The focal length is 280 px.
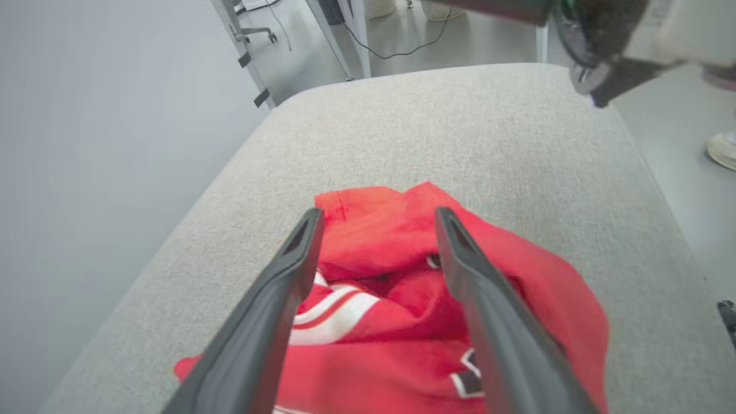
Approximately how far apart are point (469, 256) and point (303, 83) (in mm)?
1699

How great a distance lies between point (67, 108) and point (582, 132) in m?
0.641

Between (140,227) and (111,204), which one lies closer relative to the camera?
(111,204)

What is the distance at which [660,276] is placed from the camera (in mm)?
170

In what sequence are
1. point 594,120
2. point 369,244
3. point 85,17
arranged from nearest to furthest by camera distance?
point 369,244
point 594,120
point 85,17

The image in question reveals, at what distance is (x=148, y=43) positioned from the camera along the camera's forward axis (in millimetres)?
466

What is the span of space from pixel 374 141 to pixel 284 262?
26.6cm

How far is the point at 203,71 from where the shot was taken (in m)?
0.572

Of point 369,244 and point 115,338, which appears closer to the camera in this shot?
point 369,244

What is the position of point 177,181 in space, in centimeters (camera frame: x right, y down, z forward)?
(-36.7, -3.0, 53.6)

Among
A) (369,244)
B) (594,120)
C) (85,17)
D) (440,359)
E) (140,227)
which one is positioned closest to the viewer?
(440,359)

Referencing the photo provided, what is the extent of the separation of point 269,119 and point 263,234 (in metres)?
0.298

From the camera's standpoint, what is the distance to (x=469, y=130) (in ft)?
0.990

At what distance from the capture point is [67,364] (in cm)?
38.0

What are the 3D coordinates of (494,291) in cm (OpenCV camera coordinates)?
(3.2, 2.3, 6.9)

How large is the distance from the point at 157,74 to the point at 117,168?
182mm

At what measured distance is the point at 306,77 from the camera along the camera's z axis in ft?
5.332

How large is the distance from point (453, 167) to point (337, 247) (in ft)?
0.469

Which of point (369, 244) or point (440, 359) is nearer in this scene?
point (440, 359)

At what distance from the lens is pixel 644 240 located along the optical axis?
188 millimetres

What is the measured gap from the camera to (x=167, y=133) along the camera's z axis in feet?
1.682

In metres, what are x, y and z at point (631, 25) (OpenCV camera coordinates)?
(0.069, -0.045, 0.069)

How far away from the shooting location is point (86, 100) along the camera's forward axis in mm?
395
